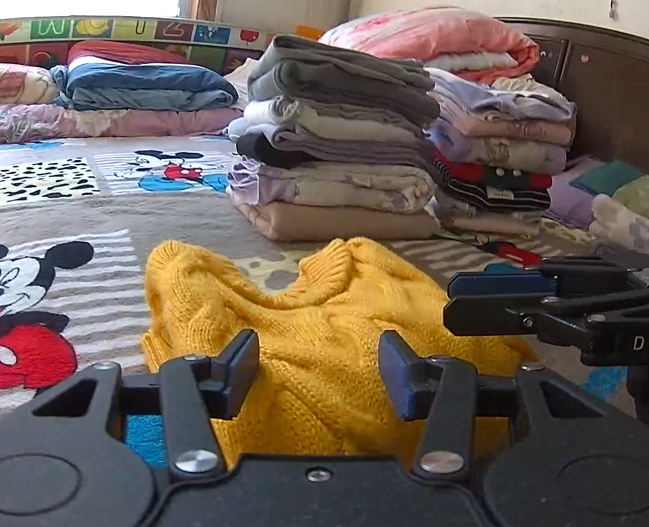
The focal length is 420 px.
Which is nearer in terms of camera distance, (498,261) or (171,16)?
(498,261)

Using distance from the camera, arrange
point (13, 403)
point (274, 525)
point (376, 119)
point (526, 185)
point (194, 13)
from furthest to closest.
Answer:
point (194, 13), point (526, 185), point (376, 119), point (13, 403), point (274, 525)

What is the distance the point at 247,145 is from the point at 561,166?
48.7 cm

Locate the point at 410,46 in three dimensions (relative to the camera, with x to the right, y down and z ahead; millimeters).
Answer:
(226, -559, 955)

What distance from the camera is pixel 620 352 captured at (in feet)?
0.414

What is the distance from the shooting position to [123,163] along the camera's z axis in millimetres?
748

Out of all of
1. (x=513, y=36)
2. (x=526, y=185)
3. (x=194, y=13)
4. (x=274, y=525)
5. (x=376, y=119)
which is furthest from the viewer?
(x=194, y=13)

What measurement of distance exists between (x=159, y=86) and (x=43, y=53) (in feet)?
1.993

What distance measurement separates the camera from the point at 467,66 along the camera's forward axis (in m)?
0.970

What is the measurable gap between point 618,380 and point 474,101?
409 mm

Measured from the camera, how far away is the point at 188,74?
1.182 meters

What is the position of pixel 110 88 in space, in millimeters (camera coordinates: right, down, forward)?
(-631, -508, 1022)

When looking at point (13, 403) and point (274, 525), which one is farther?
point (13, 403)

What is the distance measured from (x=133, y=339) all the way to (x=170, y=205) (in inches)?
12.27

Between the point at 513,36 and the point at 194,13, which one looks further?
the point at 194,13

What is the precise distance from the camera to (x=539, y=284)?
0.218 meters

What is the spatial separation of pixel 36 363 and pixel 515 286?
30.8cm

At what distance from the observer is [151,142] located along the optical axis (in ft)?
3.231

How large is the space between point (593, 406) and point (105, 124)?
4.054 ft

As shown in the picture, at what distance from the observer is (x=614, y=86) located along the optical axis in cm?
92.6

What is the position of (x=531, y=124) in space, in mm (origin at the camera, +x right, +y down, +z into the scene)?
(312, -205, 543)

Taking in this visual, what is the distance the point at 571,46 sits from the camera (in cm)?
102.3

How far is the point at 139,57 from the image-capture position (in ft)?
4.136
